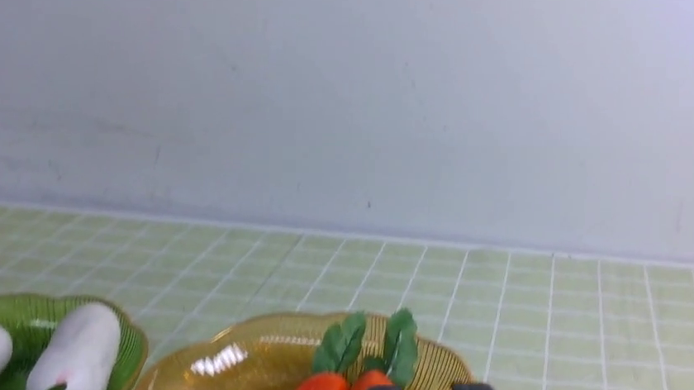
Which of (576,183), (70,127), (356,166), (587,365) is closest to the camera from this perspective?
(587,365)

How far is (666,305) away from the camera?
70.0 cm

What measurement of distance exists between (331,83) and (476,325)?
0.314 m

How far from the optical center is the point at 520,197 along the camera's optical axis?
2.660 feet

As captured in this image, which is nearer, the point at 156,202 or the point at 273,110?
the point at 273,110

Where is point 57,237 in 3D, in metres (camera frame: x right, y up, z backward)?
(-0.336, -0.051, -0.905)

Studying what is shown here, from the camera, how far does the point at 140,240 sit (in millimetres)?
886

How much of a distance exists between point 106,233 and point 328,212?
0.859 ft

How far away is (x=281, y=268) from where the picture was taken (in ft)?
2.648

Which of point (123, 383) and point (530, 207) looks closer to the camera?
point (123, 383)

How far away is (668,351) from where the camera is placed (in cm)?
62.6

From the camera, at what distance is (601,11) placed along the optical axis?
711 mm

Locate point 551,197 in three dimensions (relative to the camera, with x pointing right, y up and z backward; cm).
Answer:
(22.1, -0.2, -79.9)

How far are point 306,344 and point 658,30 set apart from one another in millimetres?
440

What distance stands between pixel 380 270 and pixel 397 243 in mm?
70

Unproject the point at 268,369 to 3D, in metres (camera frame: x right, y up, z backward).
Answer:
(-0.064, -0.141, -0.602)

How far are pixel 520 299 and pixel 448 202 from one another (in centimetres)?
16.1

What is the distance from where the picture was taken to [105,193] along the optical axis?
97.6 cm

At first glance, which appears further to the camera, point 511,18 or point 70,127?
point 70,127

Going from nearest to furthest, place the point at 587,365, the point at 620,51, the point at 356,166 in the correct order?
1. the point at 587,365
2. the point at 620,51
3. the point at 356,166

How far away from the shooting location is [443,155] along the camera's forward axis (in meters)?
0.820

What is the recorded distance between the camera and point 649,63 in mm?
716

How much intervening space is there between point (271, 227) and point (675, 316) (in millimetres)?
466
